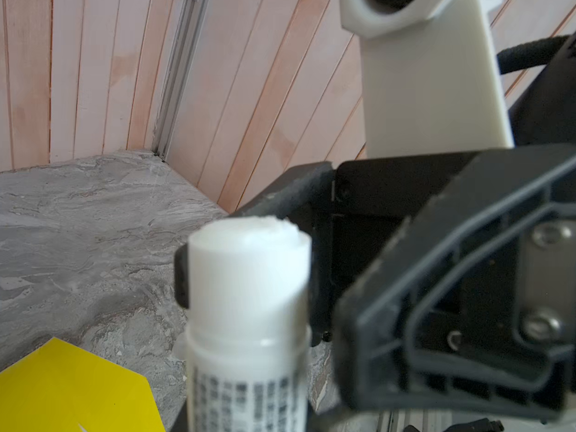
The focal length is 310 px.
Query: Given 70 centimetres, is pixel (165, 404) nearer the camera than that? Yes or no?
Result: yes
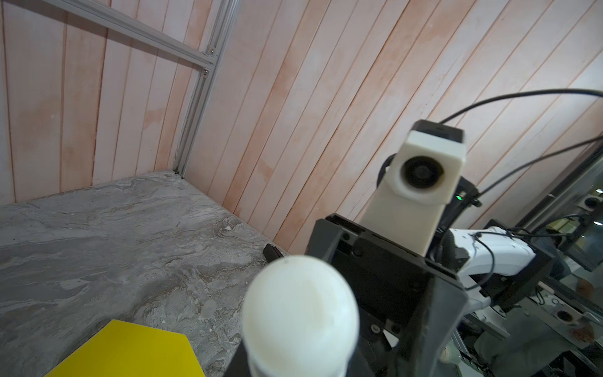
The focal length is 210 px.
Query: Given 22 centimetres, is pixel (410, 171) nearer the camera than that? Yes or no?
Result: yes
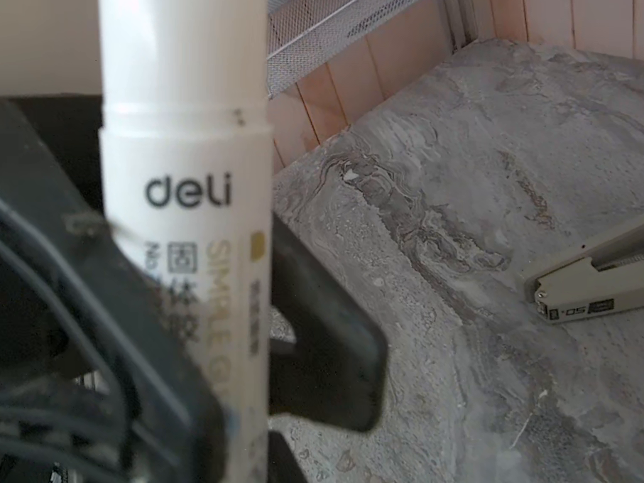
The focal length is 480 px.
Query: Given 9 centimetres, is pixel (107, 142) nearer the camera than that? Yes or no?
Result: yes
